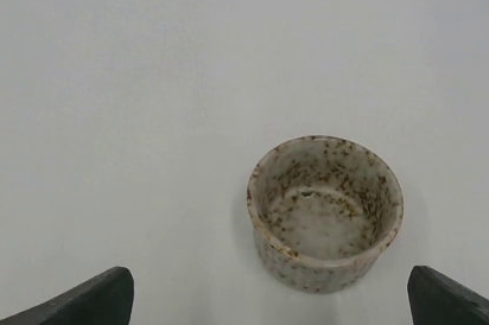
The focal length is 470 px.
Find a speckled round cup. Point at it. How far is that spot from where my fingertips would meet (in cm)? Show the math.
Where the fingertips would meet: pixel (270, 278), depth: about 14.9 cm
Speckled round cup: pixel (323, 198), depth: about 25.2 cm
Ahead = object depth - fingertip depth = 25.2 - 14.9 = 10.3 cm
Right of the fingertips: about 2.6 cm
Down from the fingertips: about -2.9 cm
Total distance = sqrt(ahead^2 + right^2 + down^2) = sqrt(10.3^2 + 2.6^2 + (-2.9)^2) = 11.0 cm
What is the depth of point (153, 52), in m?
0.315
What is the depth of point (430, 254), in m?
0.246
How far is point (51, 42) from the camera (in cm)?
31.4
